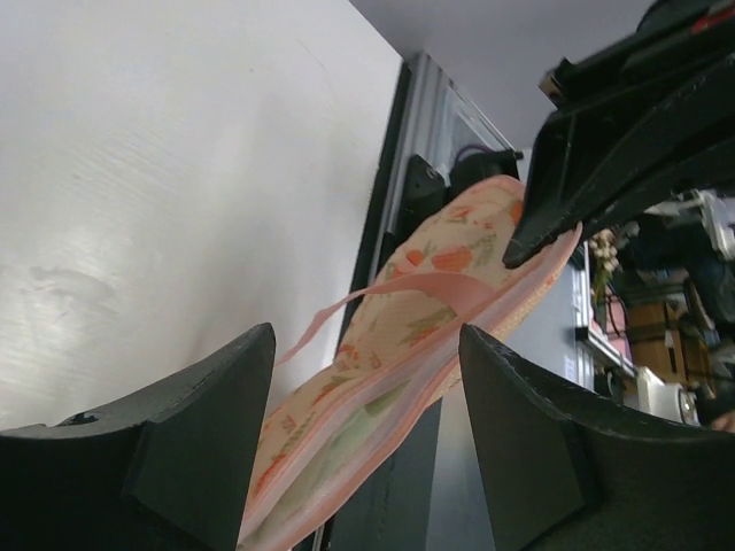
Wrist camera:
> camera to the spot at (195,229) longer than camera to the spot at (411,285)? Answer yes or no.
Yes.
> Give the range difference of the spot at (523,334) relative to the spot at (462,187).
That's about 24.0 centimetres.
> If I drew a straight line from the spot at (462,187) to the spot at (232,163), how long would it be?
That's roughly 23.7 centimetres.
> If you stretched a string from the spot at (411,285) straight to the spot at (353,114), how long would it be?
About 36.7 centimetres, straight-line.
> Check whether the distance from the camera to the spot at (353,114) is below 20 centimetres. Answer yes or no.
No.
